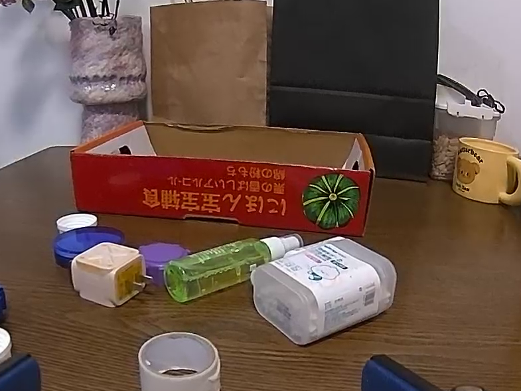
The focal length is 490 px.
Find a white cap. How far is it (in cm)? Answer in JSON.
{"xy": [177, 363], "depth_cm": 28.6}
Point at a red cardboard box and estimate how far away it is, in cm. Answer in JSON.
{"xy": [255, 177], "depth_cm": 49.4}
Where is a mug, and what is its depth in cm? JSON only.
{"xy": [491, 171], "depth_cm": 59.9}
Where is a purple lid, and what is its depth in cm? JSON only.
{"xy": [155, 273], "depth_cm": 39.1}
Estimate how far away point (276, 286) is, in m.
0.33
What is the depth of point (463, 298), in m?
0.37
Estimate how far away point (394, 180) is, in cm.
70.3
